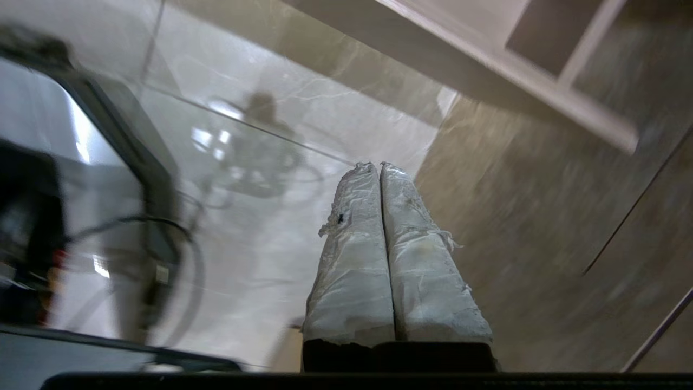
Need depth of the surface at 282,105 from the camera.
Depth: 696 millimetres.
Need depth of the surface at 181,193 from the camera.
Depth: 726 millimetres.
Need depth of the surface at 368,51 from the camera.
Depth: 685 millimetres.
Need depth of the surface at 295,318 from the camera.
Depth: 935 millimetres.
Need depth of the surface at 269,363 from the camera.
Depth: 972 millimetres.
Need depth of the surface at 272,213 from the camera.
Depth: 787 millimetres.
